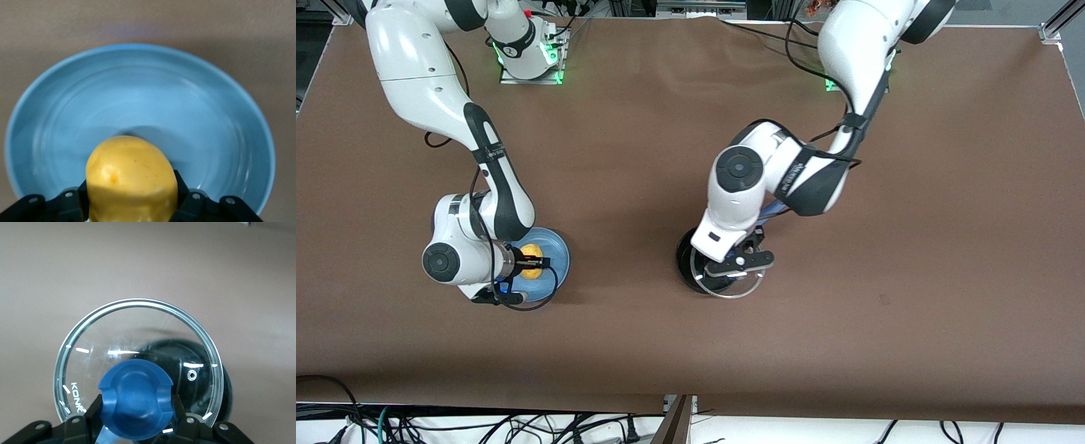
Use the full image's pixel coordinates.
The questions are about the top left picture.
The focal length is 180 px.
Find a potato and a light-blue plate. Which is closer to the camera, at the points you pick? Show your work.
Potato: pixel (131, 182), depth ≈ 10.9 cm
Light-blue plate: pixel (194, 106), depth ≈ 13.7 cm
Comparison: 10.9 < 13.7
Closer to the camera: potato
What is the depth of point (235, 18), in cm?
11.8
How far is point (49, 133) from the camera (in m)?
0.15
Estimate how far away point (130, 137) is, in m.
0.13
